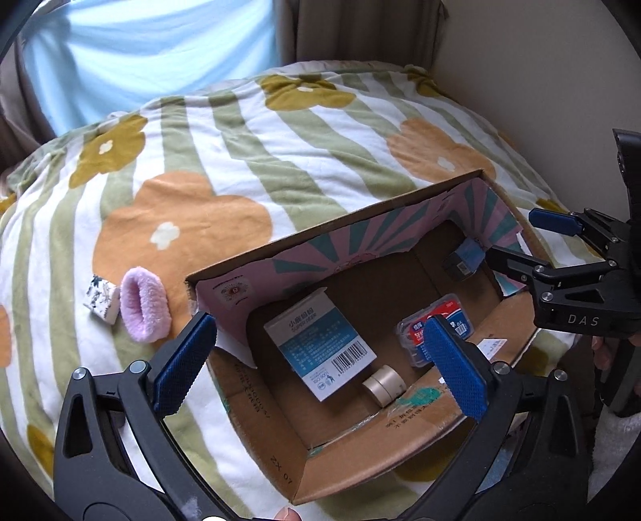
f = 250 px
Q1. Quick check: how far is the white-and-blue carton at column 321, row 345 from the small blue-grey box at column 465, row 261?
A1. About 17.9 cm

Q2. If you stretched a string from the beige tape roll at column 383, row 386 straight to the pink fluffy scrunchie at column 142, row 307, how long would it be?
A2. About 24.2 cm

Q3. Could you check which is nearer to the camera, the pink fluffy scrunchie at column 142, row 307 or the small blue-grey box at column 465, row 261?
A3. The pink fluffy scrunchie

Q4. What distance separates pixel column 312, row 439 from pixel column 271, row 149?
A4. About 45.7 cm

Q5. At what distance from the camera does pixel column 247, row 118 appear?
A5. About 50.8 cm

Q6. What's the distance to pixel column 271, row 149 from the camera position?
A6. About 44.0 cm

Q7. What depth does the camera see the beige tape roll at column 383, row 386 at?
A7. About 18.7 cm

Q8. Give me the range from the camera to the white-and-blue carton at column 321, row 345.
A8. About 20.4 cm

